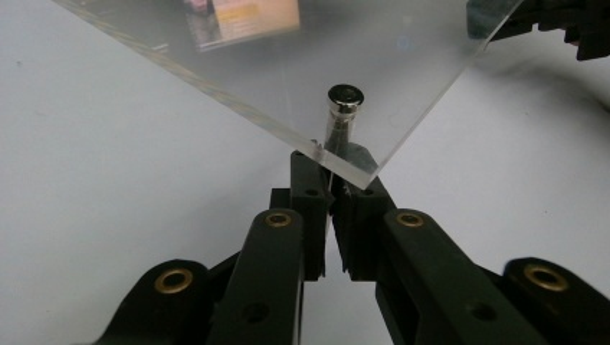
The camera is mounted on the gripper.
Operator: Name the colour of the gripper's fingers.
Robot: Black
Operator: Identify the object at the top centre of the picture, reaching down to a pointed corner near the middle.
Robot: It is a clear, transparent sheet that looks like acrylic or glass.
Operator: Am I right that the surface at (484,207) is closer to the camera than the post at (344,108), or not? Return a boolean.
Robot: false
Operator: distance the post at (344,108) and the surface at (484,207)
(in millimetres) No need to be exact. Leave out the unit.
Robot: 126
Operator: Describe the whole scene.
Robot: A black gripper reaches up from the bottom of the picture, with its fingertips close together around a shiny metal post. The corner of a clear sheet overlaps the post, with a colourful reflection or image visible near the top. The background is a plain pale surface, and part of another dark object shows at the top right.
